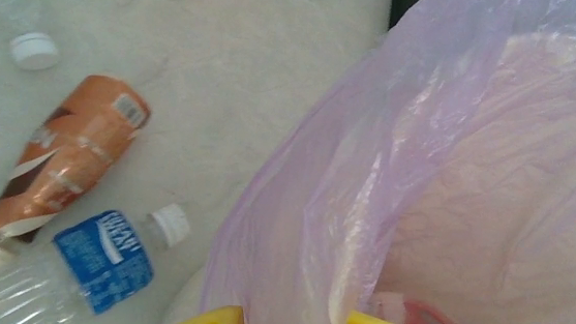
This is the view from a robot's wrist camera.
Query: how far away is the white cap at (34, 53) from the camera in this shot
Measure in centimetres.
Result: Approx. 32.9 cm
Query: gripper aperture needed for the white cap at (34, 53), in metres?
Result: Approx. 0.035 m
